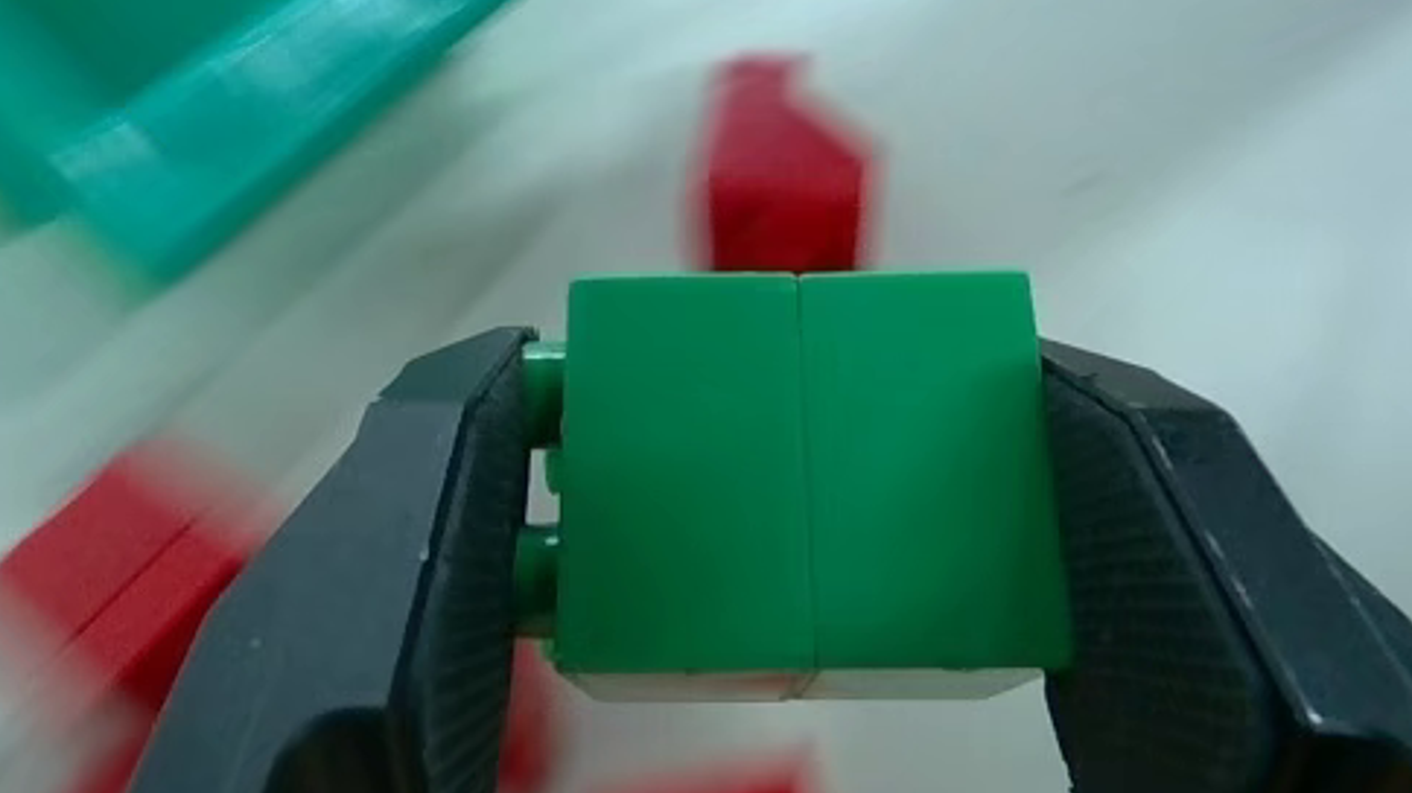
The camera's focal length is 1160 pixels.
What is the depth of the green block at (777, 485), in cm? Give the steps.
Actual size ≈ 3.9 cm
Opposite edges: (548, 489), (1053, 482)
Apparent size = sqrt((1053 - 548)^2 + (489 - 482)^2) = 505 px
Depth = focal length * actual size / apparent size = 1160 * 3.9 / 505 = 9.0 cm
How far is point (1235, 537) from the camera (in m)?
0.07
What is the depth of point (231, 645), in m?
0.06
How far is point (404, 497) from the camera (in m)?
0.07
